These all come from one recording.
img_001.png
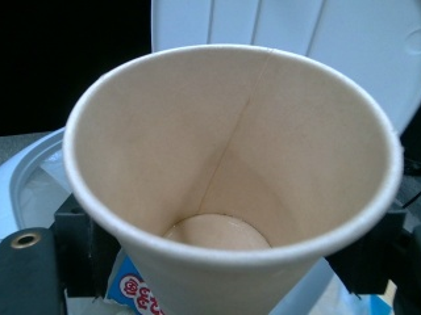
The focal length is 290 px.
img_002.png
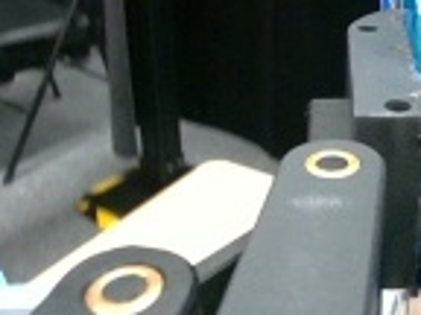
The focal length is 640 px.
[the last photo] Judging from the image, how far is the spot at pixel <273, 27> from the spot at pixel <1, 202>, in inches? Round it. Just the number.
39
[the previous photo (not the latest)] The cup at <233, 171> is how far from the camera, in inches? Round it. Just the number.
6
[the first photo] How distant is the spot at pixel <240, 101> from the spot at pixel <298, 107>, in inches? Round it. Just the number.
1
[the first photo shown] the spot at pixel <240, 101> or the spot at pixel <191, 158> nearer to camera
spot at pixel <240, 101>
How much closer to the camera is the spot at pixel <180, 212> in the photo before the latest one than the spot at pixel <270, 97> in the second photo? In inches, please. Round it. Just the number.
57
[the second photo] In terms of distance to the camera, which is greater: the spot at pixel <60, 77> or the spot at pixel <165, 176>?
spot at pixel <60, 77>
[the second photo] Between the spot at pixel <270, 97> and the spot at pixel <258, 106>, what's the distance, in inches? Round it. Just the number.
2
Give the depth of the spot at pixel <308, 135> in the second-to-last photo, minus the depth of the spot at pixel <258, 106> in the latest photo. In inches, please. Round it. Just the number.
-61
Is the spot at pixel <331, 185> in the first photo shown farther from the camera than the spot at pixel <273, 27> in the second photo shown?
no
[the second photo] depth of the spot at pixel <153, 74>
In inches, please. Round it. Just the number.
67
